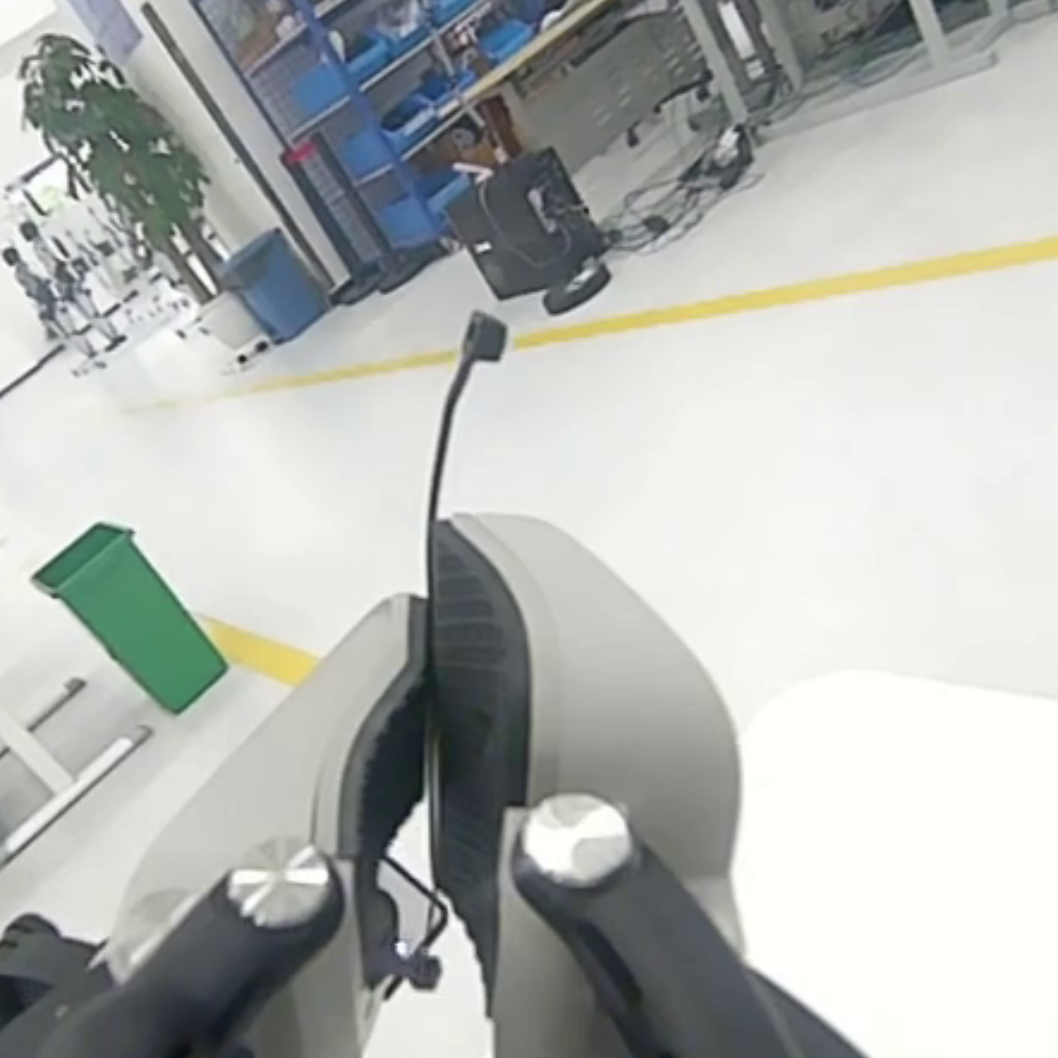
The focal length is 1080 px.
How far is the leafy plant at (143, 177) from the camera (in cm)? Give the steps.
True size ≈ 124.9 cm
Opposite edges: (28, 55), (207, 245)
Size in pixels = √((207 − 28)² + (245 − 55)²) = 261 px
Depth = focal length × true size / size in pixels = 1080 × 124.9 / 261 = 516.8 cm
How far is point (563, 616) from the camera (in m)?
0.106
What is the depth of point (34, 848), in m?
2.600
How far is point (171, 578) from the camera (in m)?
3.565
